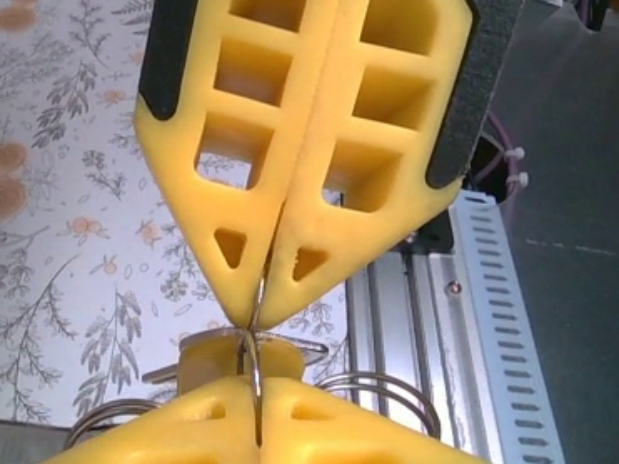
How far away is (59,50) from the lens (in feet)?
1.821

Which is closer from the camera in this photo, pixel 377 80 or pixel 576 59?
pixel 377 80

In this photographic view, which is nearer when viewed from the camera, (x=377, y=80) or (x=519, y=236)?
(x=377, y=80)

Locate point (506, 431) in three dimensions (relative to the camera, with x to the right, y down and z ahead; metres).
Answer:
(0.122, 0.123, 0.430)

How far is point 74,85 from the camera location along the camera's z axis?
0.533 meters

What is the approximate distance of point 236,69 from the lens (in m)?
0.099

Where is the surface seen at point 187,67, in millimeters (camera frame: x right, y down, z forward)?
(-18, -24, 91)

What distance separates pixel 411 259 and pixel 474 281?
0.048 meters

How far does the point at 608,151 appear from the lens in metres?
0.620

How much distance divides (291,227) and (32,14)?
1.913 ft

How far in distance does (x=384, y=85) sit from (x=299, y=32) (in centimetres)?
1.6

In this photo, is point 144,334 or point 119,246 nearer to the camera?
point 144,334

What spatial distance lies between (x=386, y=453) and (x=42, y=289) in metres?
0.390

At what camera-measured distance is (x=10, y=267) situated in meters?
0.421

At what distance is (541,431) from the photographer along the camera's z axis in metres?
0.436

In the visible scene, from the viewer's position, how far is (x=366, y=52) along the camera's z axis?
0.093 metres

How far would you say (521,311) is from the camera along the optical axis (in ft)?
1.604

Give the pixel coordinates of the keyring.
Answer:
(251, 346)
